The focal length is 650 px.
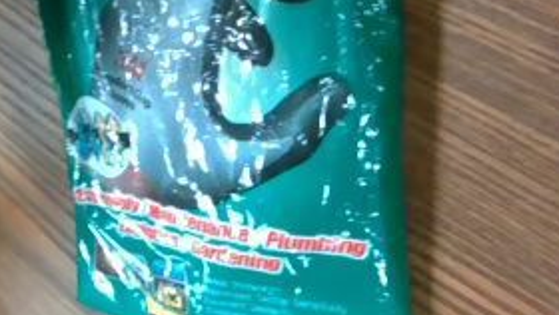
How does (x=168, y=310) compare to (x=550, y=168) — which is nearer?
(x=550, y=168)

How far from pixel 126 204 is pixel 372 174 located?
9.4cm

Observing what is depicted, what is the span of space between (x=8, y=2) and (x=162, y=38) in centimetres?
11.1

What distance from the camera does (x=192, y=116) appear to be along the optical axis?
205 millimetres

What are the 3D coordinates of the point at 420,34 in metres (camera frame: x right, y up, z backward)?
(0.038, 0.034, -0.186)

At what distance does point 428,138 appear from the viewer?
0.644 feet

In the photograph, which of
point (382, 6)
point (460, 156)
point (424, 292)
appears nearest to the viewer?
point (382, 6)

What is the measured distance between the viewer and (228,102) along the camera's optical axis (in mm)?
196

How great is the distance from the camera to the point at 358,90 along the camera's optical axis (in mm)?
181

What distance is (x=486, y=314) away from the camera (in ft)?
0.68

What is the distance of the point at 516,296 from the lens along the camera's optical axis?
200 millimetres

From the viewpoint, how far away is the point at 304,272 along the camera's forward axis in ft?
0.69

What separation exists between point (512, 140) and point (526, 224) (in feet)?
0.08

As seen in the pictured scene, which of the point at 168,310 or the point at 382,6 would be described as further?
the point at 168,310

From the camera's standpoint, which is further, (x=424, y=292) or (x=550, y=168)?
(x=424, y=292)

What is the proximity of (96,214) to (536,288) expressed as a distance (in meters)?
0.15

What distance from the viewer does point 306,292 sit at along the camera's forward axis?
21.5 cm

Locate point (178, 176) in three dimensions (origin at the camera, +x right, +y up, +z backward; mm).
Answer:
(-34, -6, -217)

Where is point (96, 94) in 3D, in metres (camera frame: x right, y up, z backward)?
(-0.064, 0.022, -0.221)

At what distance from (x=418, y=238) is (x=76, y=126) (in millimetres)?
124

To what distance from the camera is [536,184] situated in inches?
7.34

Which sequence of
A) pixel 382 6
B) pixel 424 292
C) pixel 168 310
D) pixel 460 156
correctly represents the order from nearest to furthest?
pixel 382 6, pixel 460 156, pixel 424 292, pixel 168 310

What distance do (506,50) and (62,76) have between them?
145 millimetres
